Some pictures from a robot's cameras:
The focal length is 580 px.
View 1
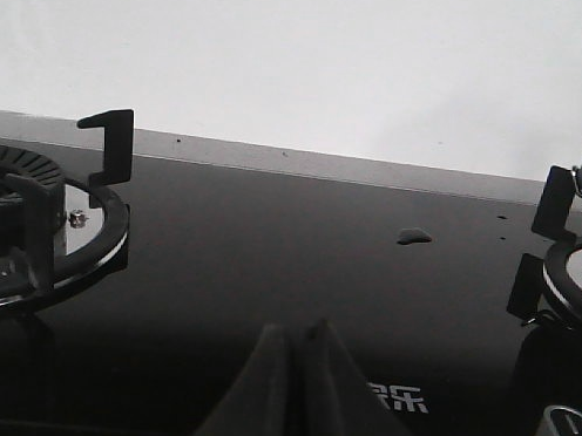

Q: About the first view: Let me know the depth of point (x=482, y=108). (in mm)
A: 559 mm
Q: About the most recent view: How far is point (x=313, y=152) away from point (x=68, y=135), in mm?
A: 225 mm
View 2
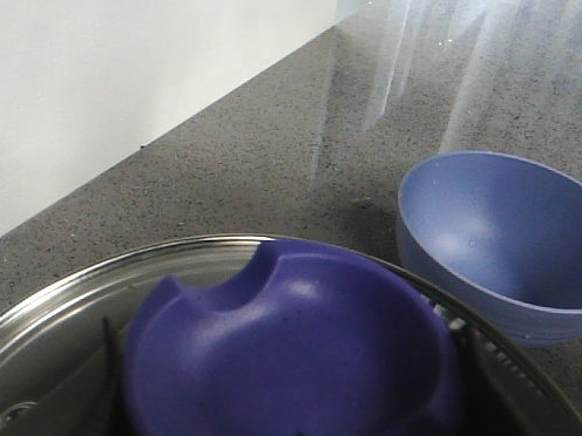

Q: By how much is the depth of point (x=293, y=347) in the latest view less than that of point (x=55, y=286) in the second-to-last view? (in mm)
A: 169 mm
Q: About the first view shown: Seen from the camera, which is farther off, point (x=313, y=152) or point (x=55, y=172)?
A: point (x=313, y=152)
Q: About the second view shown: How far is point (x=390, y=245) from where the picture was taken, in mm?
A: 418 mm
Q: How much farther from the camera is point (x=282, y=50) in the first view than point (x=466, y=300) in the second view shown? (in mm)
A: 210 mm
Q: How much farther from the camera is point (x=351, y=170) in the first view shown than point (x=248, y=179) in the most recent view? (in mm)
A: 73 mm
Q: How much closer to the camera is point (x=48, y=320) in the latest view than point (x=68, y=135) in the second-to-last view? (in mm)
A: 338 mm
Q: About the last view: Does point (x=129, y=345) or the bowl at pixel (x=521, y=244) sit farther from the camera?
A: the bowl at pixel (x=521, y=244)
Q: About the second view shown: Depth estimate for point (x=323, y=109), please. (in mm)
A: 554 mm
